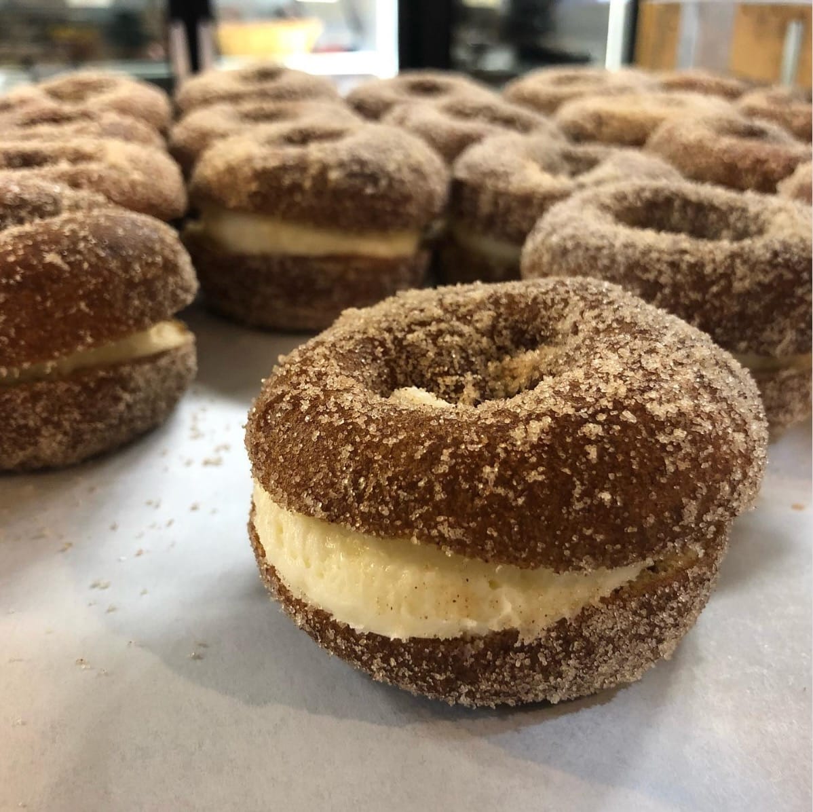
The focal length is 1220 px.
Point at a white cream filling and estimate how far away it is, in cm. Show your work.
Position in the image: (419, 580)
Endpoints: (267, 554), (631, 580)
Size in the image = sqrt((631 - 267)^2 + (580 - 554)^2) = 365 px
Actual size ≈ 6.1 cm
Depth = focal length * actual size / size in the image = 1220 * 6.1 / 365 = 20.4 cm
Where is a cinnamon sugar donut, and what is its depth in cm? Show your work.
Position in the image: (501, 487)
Endpoints: (250, 523), (762, 454)
Size in the image = sqrt((762 - 250)^2 + (523 - 454)^2) = 517 px
Actual size ≈ 8.8 cm
Depth = focal length * actual size / size in the image = 1220 * 8.8 / 517 = 20.8 cm
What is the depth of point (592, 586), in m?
0.205
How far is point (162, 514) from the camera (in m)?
0.272
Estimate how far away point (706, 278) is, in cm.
26.6
